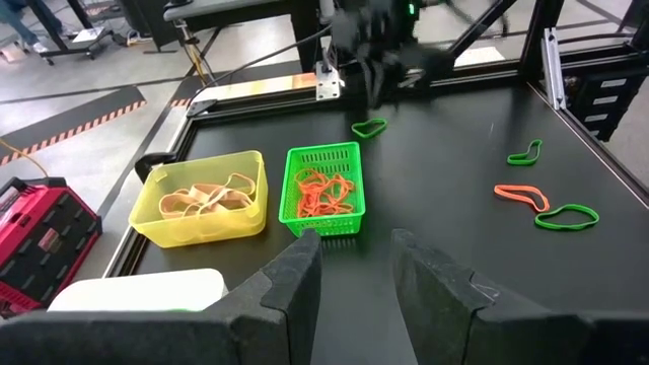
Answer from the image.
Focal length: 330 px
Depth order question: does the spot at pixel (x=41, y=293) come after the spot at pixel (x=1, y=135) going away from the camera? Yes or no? no
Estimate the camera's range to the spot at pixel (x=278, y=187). 21.9 inches from the camera.
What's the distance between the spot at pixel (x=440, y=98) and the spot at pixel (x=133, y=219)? Roughly 23.4 inches.
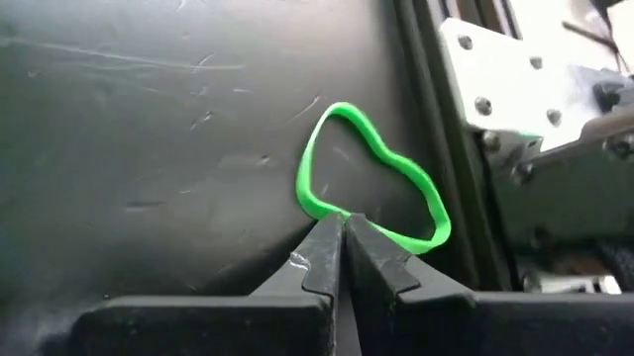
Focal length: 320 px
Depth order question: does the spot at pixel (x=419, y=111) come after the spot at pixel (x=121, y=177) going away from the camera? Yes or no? yes
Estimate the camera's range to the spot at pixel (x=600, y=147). 3.5 inches from the camera.
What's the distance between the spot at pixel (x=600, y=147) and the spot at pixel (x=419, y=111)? Roughly 2.4 inches.
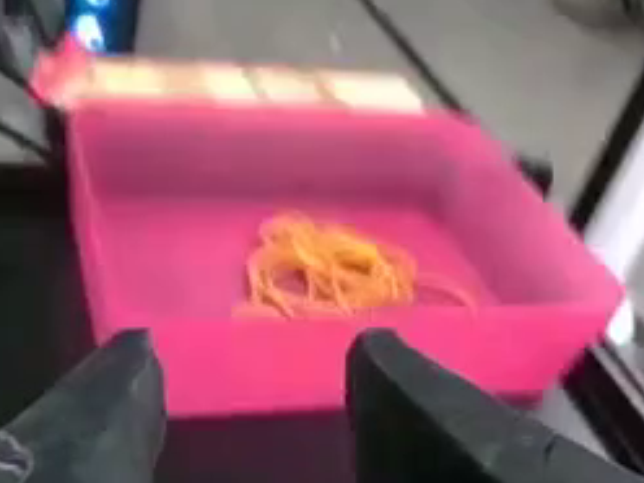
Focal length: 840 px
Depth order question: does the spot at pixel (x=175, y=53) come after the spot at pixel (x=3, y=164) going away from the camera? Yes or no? yes
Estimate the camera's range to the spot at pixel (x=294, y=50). 114.5 inches from the camera.
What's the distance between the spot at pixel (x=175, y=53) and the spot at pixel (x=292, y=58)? Roughly 16.0 inches.
